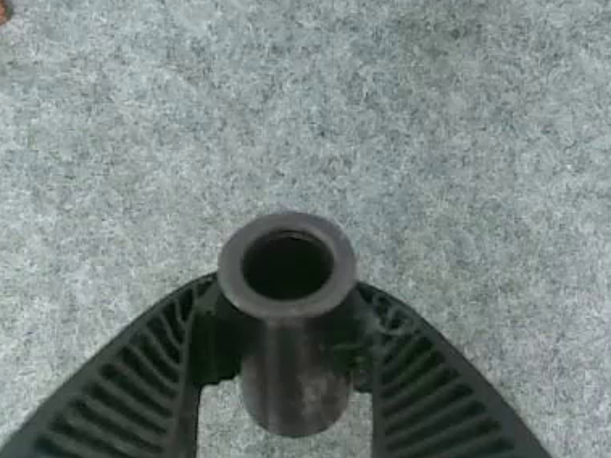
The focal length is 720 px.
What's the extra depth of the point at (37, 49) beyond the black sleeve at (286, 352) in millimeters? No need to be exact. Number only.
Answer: 132
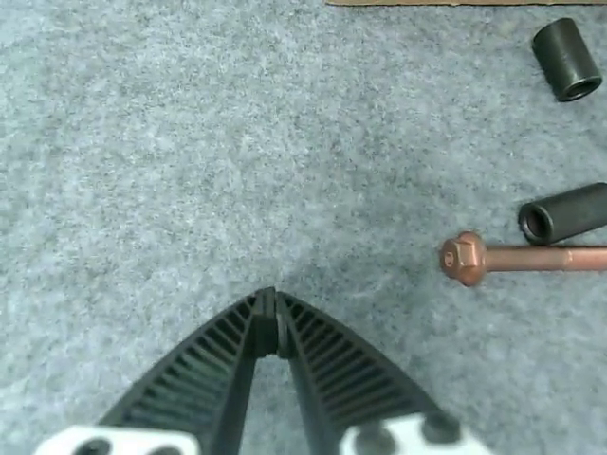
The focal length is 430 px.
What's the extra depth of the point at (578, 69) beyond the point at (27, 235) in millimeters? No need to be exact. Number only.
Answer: 35
